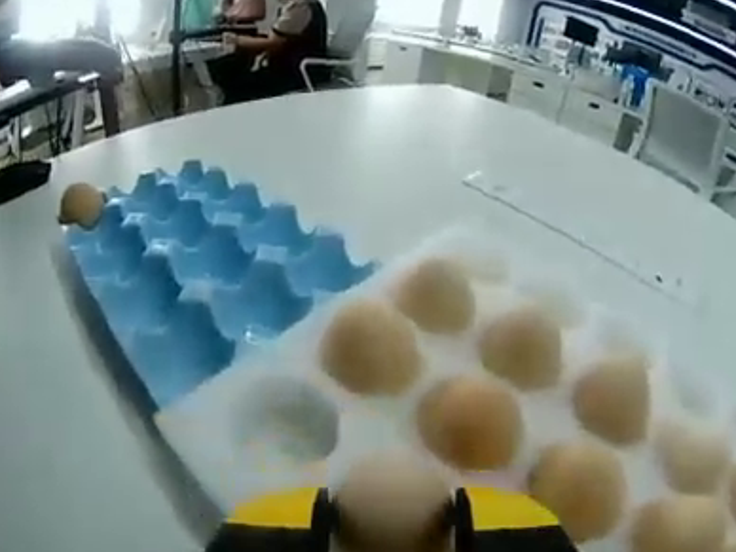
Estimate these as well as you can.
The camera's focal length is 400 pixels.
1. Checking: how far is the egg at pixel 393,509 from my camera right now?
0.096 m
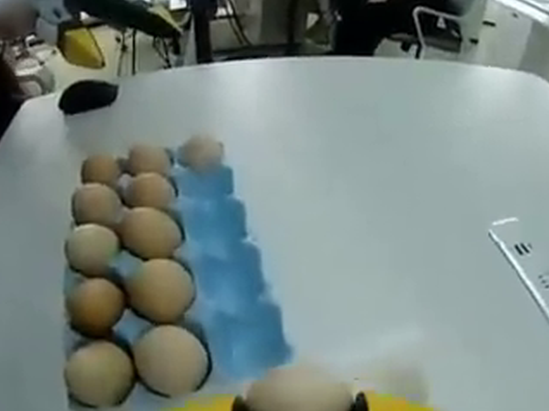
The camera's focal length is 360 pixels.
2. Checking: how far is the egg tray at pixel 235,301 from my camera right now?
0.235 m
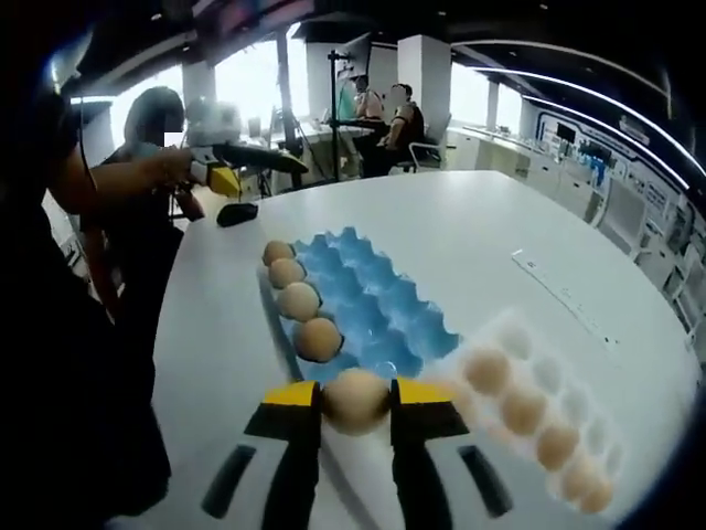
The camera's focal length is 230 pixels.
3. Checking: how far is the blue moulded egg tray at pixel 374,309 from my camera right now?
0.229 m
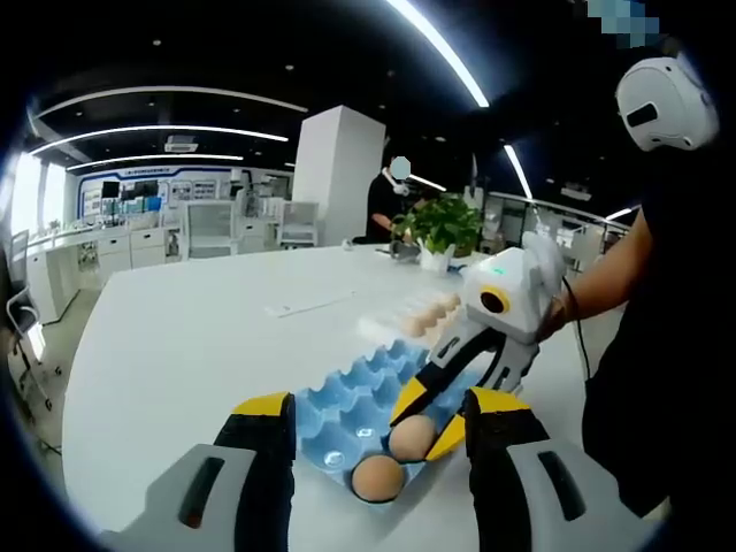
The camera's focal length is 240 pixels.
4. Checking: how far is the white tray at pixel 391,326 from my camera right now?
0.419 m
